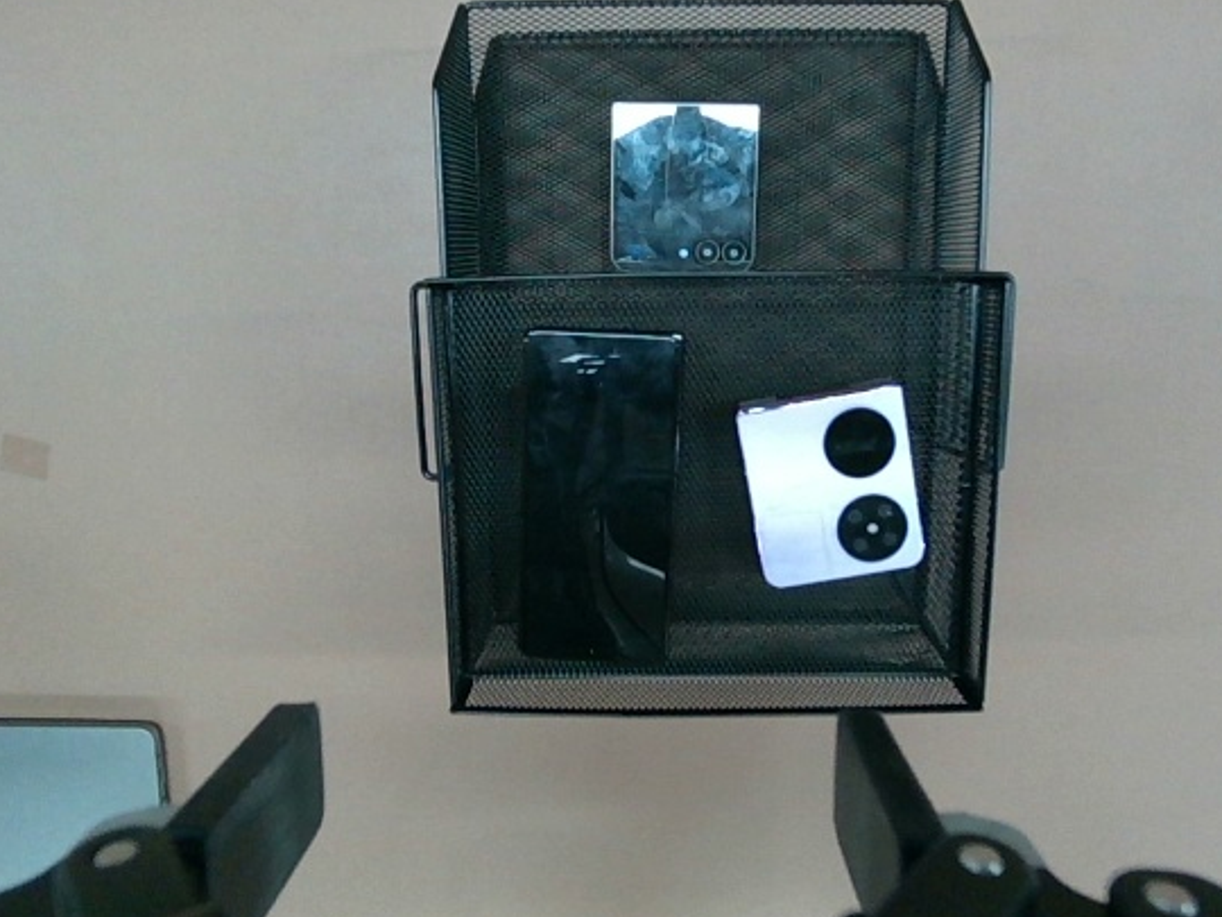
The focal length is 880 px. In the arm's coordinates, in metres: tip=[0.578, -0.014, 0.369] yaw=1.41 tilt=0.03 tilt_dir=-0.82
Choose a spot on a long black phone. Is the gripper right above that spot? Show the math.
Long black phone: at (600, 426)
Spot straight below the gripper: (624, 469)
Gap right in the picture ≈ -0.010 m
Gap up in the picture ≈ 0.019 m
Picture right, in the arm's axes = (cos(yaw), sin(yaw)) = (cos(1.41), sin(1.41)) = (0.160, 0.987)
Picture up, in the arm's axes = (-sin(yaw), cos(yaw)) = (-0.987, 0.160)
Move = gap right × picture right + gap up × picture up = -0.010 × (0.160, 0.987) + 0.019 × (-0.987, 0.160) = (-0.020, -0.007) m
Target = tip + move = (0.578, -0.014) + (-0.020, -0.007) = (0.558, -0.021) m
Length of the move = √((-0.020)² + (-0.007)²) = 0.021 m
Lined up (within 0.02 m)? 0.021 ≥ 0.02, so no
